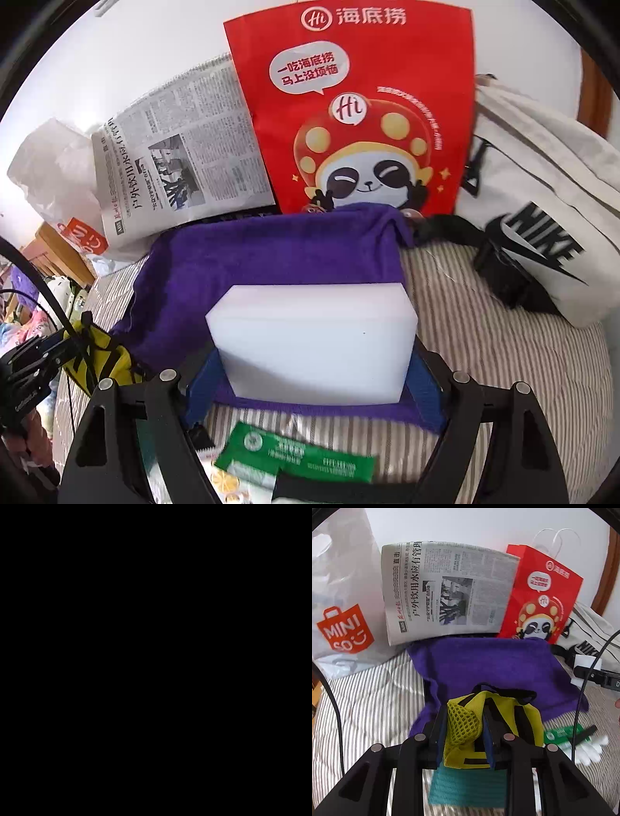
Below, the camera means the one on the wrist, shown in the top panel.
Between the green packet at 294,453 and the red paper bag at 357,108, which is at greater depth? Looks like the red paper bag.
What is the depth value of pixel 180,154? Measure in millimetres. About 240 millimetres.
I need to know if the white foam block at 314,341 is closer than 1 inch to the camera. No.
